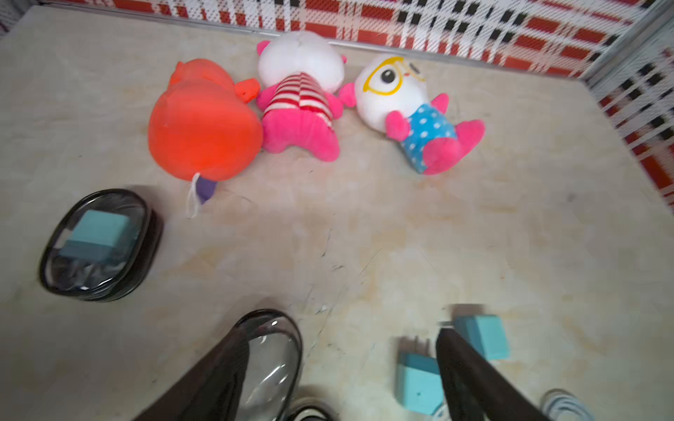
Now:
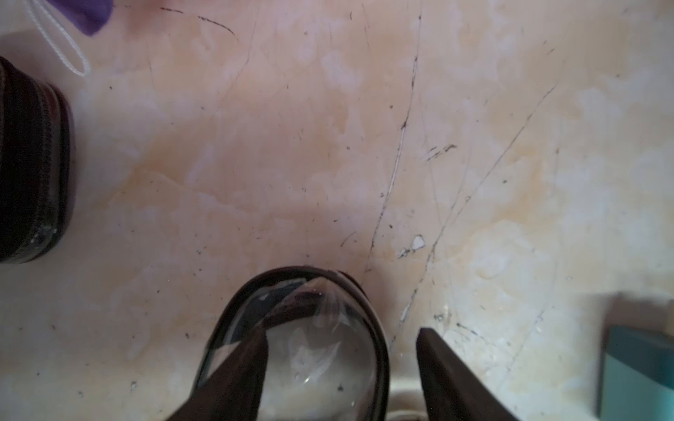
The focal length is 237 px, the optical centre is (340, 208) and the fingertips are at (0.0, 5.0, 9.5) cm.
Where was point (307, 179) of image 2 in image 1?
[277, 272]
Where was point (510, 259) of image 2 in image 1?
[362, 318]
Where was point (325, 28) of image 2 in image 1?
[296, 212]
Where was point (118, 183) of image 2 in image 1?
[179, 265]
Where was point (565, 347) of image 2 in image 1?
[383, 361]
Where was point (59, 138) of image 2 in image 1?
[157, 238]
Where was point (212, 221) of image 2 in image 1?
[227, 288]
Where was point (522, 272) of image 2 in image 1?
[367, 325]
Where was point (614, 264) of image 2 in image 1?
[402, 323]
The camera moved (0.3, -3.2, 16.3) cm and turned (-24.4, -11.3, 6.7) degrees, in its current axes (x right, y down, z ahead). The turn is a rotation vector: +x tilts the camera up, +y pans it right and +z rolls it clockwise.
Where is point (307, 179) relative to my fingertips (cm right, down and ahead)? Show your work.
In image 1: (277, 272)
Lens distortion: small, but non-square pixels can throw off triangulation
Depth by eye ≈ 12.5 cm
Right of the camera = (x - centre x) · depth / focal length = (307 - 340) · 12.5 / 237 = -1.7 cm
Down from the camera = (y - centre y) · depth / focal length = (179 - 208) · 12.5 / 237 = -1.5 cm
Offset = (right, down, depth) - fingertips = (-1.7, -1.5, 12.5) - (0.0, 5.0, 9.5) = (-1.7, -6.5, 3.0) cm
If I closed now, would that point be between the fingertips? no
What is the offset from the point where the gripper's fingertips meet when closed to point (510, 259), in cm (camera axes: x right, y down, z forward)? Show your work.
In image 1: (362, 318)
Lens distortion: small
Without the rotation = (362, 318) rotated by (24.4, 11.3, -6.7) degrees = (413, 206)
Shift in x = 413 - 510 = -97 px
Pixels from centre = 413 - 340 = 73 px
Depth = (focal length · move right - pixels from centre · move ahead) / shift = (237 · 0.3 - 73 · 16.3) / (-97) = (71.1 - 1189.9) / (-97) = -1118.8 / (-97) = 11.5 cm
Right of the camera ≈ 8.3 cm
Down from the camera ≈ 2.3 cm
Offset = (right, down, depth) - fingertips = (8.3, 2.3, 11.5) - (0.0, 5.0, 9.5) = (8.3, -2.7, 2.0) cm
If I closed now, would that point be between the fingertips? no
